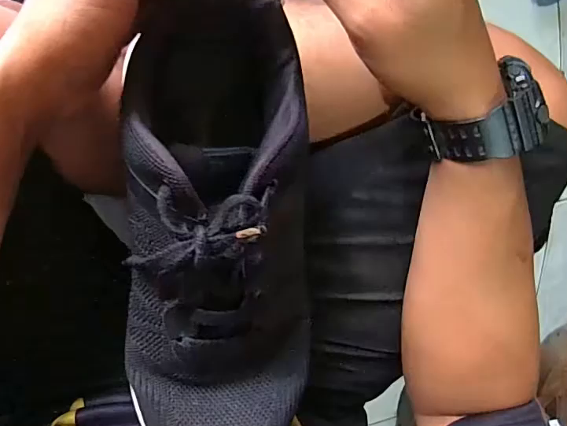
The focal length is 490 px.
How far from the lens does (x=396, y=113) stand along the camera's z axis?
1.036 feet

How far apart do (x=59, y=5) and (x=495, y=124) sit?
20.7 cm

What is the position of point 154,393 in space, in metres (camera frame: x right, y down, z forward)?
(-0.067, 0.096, 0.240)

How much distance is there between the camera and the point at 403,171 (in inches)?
12.17

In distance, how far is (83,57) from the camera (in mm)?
193

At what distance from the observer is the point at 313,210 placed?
33.1 centimetres

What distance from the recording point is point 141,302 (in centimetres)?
24.2

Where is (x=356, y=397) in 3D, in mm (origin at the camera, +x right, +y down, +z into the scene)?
(62, 145, 367)

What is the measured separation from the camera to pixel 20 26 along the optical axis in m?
0.182

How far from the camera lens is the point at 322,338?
0.332 m

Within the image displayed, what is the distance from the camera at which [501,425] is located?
0.277 metres

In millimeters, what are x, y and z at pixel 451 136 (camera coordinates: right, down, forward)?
(87, -39, 238)

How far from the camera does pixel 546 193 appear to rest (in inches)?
12.81
